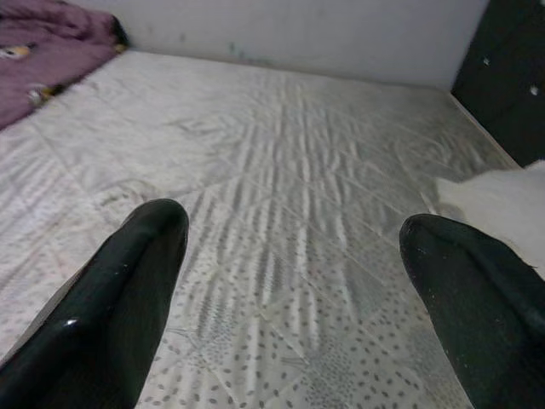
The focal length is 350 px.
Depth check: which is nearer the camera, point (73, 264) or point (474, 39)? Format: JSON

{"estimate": "point (73, 264)"}

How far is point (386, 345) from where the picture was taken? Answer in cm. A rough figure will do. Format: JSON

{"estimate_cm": 48}

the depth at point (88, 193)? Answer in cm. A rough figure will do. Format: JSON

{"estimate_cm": 66}

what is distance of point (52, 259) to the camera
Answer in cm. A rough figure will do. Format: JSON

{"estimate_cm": 53}

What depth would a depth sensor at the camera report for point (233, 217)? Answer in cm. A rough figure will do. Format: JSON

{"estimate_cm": 64}

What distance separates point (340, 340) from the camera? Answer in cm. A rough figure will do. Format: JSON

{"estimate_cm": 47}

